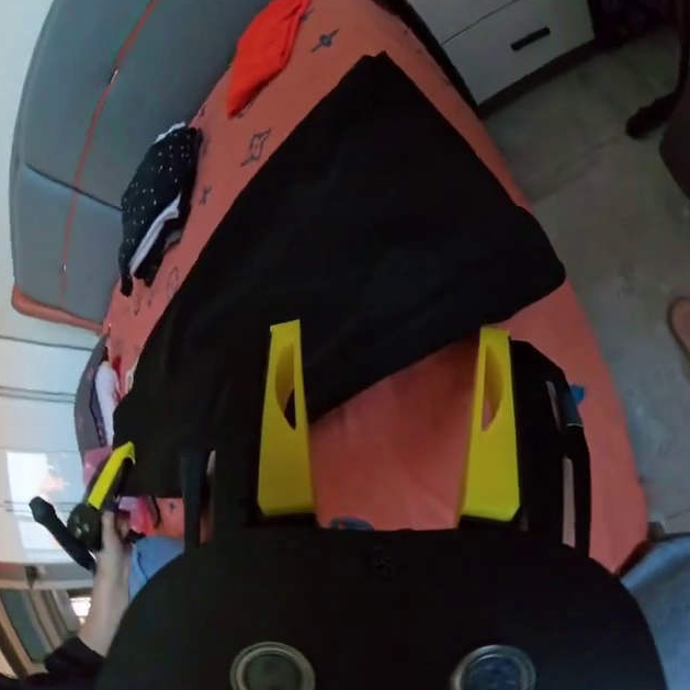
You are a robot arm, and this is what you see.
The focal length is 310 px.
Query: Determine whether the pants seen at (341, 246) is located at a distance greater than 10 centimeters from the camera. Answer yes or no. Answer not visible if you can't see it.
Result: yes
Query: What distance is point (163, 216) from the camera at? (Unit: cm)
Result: about 55 centimeters
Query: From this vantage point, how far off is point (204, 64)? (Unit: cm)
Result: about 56 centimeters
